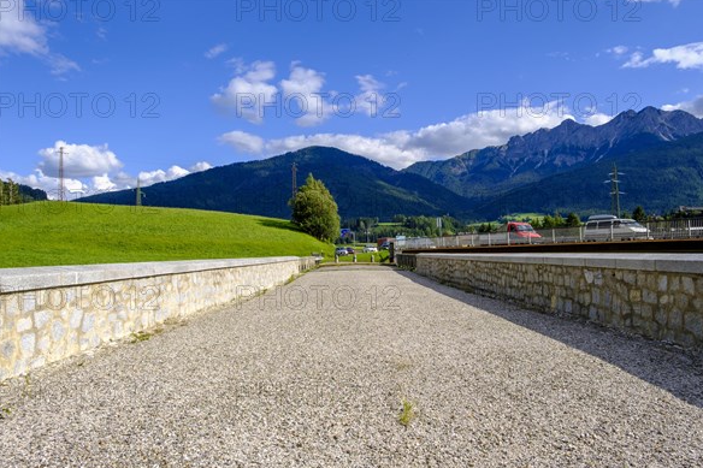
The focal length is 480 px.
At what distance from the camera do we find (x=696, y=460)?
9.26 ft

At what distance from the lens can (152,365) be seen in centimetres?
540

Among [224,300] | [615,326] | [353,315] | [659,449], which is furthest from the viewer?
[224,300]

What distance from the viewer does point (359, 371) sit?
16.2 ft

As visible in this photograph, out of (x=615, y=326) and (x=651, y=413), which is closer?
(x=651, y=413)

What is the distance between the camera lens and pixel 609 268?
7.42 meters

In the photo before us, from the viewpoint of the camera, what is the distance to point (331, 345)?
6.35 m

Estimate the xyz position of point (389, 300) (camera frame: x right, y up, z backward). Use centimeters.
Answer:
(98, -171, -1243)

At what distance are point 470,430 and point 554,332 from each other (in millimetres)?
4383

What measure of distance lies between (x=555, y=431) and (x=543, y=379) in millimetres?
1345

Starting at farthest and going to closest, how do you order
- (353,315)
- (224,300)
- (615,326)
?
1. (224,300)
2. (353,315)
3. (615,326)

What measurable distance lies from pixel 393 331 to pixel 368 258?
2308 inches

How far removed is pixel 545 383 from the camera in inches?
174

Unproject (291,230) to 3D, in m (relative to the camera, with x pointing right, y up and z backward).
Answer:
(-9.43, 0.55, -76.55)

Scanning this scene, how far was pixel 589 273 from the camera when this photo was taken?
26.5 feet

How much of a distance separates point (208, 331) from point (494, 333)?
442 centimetres

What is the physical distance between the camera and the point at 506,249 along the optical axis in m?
26.2

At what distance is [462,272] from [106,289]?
43.1ft

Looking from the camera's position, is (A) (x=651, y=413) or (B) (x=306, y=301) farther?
(B) (x=306, y=301)

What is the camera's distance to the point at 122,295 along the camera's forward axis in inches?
275

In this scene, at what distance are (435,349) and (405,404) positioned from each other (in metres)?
2.29

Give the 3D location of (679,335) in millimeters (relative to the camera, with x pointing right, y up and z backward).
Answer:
(3989, -1231, -5853)
